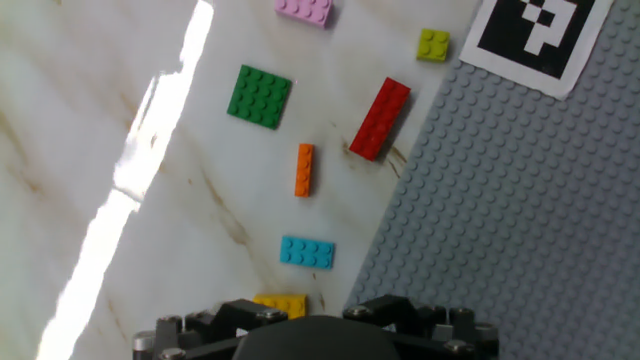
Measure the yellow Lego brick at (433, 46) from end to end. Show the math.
Physical size ≈ 1.7 cm
Edge pixels: (431, 60), (436, 30)
Size in the image = √((436 − 431)² + (60 − 30)²) = 30 px
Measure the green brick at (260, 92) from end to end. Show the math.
Physical size ≈ 3.1 cm
Edge pixels: (251, 121), (267, 73)
Size in the image = √((267 − 251)² + (121 − 73)²) = 51 px
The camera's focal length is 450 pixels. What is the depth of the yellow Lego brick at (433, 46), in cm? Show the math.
Depth = focal length × physical size / size in the image = 450 × 1.7 / 30 = 25.5 cm
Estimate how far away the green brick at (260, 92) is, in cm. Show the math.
Depth = focal length × physical size / size in the image = 450 × 3.1 / 51 = 27.4 cm
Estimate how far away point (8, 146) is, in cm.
30.1
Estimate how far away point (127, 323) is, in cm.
29.4
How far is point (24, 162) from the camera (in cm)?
30.0
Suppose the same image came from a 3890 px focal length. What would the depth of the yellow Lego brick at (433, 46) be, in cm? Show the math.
Depth = focal length × physical size / size in the image = 3890 × 1.7 / 30 = 220.4 cm
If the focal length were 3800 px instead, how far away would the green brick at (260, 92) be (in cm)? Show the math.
Depth = focal length × physical size / size in the image = 3800 × 3.1 / 51 = 231.0 cm
